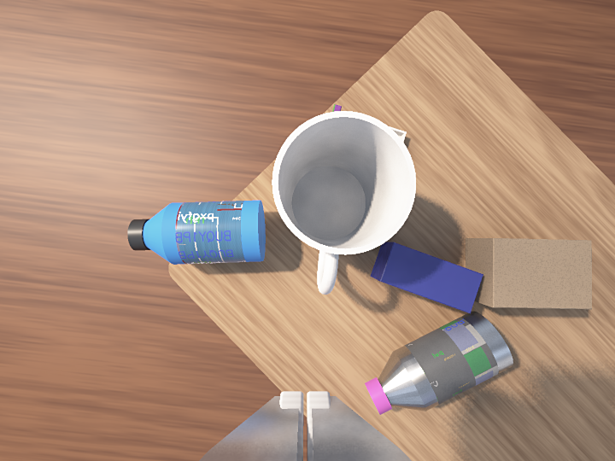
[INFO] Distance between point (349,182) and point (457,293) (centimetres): 14.9
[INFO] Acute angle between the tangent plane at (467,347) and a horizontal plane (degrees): 32
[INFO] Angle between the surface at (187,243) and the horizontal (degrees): 20
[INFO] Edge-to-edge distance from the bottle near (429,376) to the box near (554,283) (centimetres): 0.9
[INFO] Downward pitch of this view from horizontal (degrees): 88
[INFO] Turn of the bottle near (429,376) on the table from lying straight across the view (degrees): 26
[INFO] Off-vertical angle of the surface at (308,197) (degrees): 90
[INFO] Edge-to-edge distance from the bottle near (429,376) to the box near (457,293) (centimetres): 0.7
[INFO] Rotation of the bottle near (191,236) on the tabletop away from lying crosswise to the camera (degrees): 2
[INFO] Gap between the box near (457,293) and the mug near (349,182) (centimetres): 2.4
